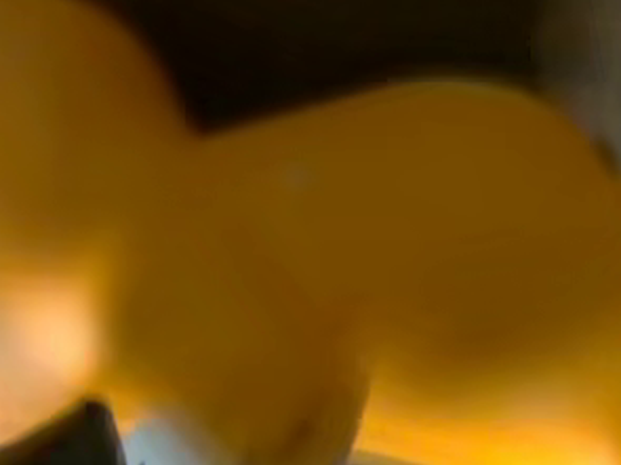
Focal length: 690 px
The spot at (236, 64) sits 138 mm from the camera.
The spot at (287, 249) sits 102 mm from the camera.
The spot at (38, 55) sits 109 mm from the camera.
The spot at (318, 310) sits 99 mm from the camera.
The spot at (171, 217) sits 105 mm from the camera.
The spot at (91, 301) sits 103 mm from the camera.
